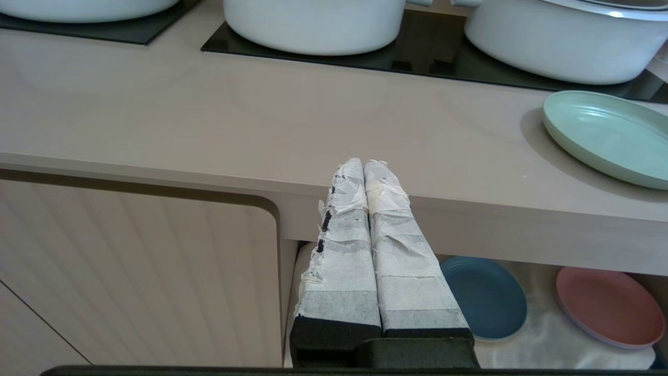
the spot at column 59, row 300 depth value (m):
0.519
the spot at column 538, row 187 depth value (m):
0.364
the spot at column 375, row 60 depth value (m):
0.565
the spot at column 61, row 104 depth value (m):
0.395
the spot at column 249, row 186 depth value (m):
0.335
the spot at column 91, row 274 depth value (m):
0.465
